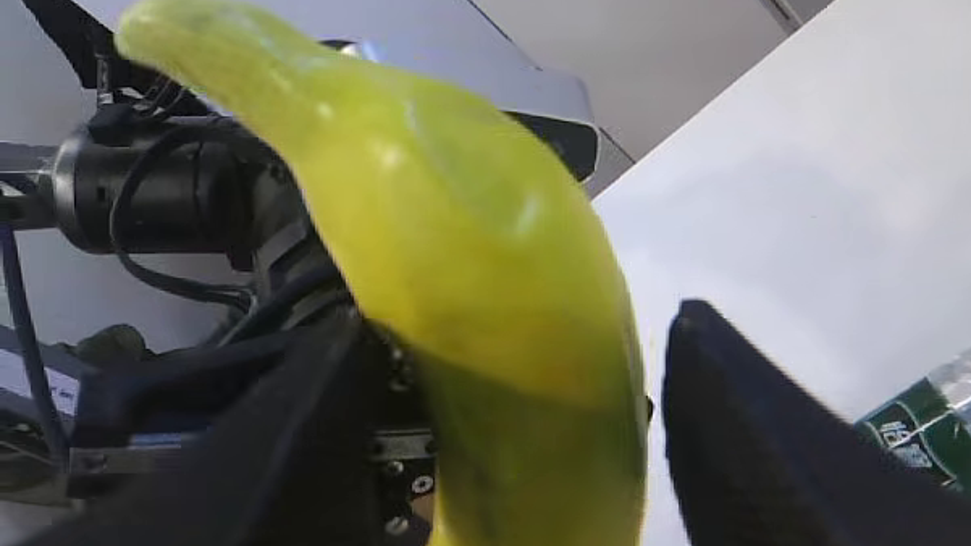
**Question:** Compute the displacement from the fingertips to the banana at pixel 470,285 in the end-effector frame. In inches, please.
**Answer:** Left by 0.2 inches, up by 0.6 inches, back by 0.5 inches

